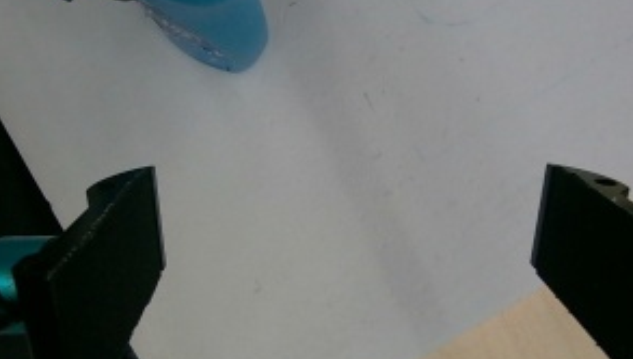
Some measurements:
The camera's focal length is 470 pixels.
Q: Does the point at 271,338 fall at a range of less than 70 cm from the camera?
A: yes
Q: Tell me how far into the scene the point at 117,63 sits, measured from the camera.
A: Roughly 33.1 cm from the viewpoint.
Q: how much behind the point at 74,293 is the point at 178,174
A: by 27.0 cm
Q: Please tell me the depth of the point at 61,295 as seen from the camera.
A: Looks like 6.2 cm.
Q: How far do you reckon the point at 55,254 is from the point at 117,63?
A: ~30.2 cm
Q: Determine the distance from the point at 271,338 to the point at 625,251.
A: Roughly 29.7 cm.
